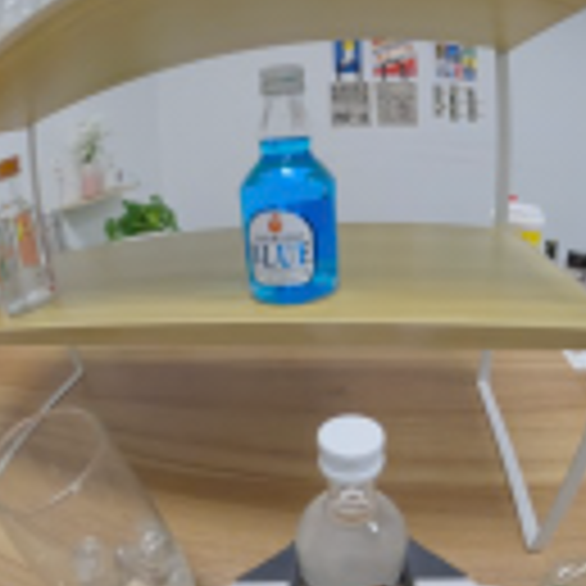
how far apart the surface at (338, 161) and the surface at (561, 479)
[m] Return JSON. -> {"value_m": 1.82}
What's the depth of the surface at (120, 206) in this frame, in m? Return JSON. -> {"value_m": 1.70}
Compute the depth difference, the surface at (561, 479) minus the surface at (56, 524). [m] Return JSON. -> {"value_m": 0.13}
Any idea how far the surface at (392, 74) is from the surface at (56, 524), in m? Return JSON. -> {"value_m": 1.99}
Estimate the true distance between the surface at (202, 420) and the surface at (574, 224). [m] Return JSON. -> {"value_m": 2.12}
